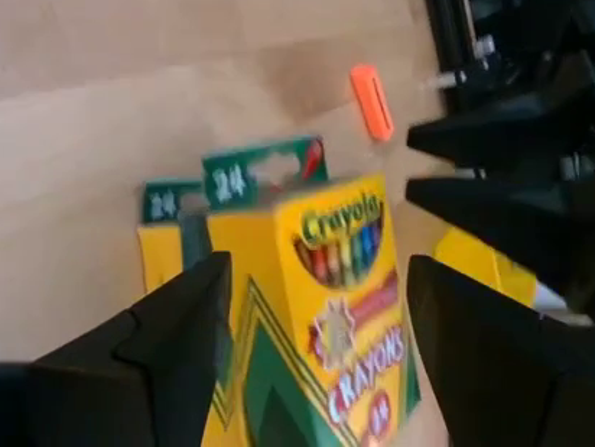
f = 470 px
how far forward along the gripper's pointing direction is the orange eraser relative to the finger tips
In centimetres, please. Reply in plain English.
Moving straight along its axis, the tool tip reaches the level of the orange eraser after 25.6 cm.
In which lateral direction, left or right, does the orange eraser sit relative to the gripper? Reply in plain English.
To center on the orange eraser, the arm must translate right.
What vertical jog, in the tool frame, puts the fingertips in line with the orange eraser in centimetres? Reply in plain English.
Aligning the fingers with the orange eraser, as seen in the wrist camera, takes a vertical move of 1.7 cm up.
